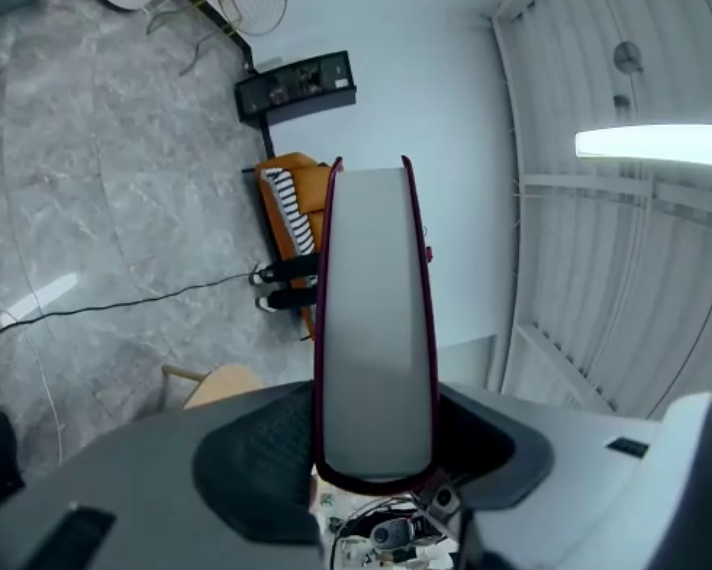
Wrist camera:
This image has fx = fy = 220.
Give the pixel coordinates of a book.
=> x=376, y=334
